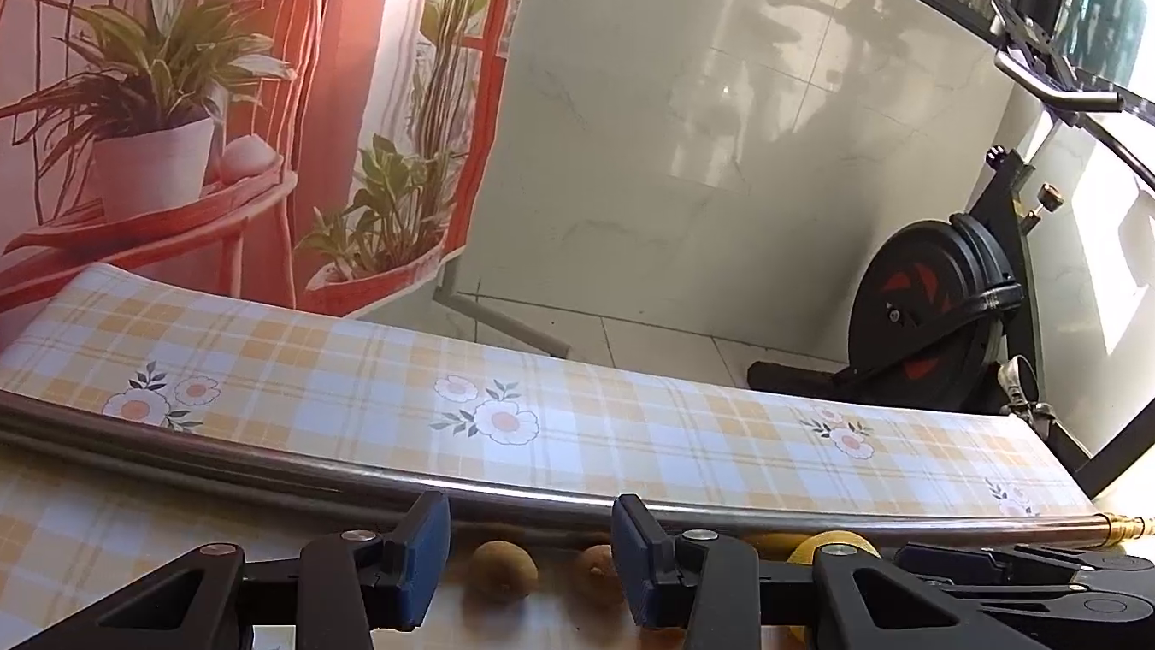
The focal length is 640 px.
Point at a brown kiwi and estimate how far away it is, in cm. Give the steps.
Pixel: (503, 575)
Edge pixels: (468, 571), (537, 571)
Apparent size = 537 - 468 = 69 px
Physical size ≈ 2.9 cm
Distance = focal length * physical size / apparent size = 640 * 2.9 / 69 = 26.9 cm
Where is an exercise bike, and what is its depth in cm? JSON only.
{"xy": [945, 308], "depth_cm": 108.7}
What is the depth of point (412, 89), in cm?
84.1
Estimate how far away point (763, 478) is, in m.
0.382
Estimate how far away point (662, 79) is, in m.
1.213
